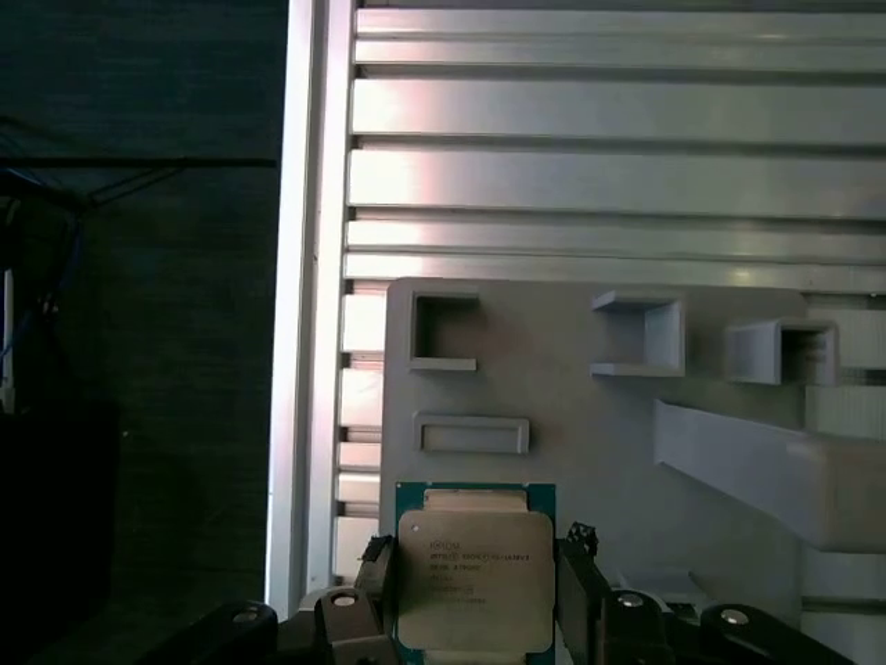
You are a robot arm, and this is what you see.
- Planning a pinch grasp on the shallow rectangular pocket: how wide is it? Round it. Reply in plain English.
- The width across the shallow rectangular pocket works out to 2 centimeters.
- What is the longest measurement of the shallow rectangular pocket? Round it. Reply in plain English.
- The object referred to as the shallow rectangular pocket is roughly 6 centimeters long.
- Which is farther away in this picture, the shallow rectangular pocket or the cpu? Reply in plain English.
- Looking at the shallow rectangular pocket and the cpu, the one further back is the shallow rectangular pocket.
